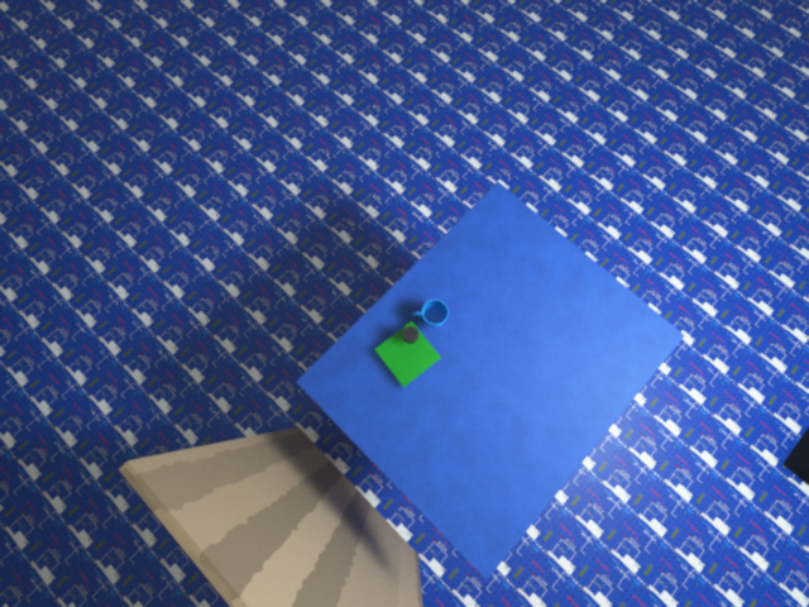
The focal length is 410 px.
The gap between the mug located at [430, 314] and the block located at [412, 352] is 1.2 cm.
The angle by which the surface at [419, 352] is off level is 0 deg.
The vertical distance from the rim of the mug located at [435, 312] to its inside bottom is 6.3 cm.
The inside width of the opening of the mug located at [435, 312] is 6.9 cm.
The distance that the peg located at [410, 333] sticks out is 4.3 cm.
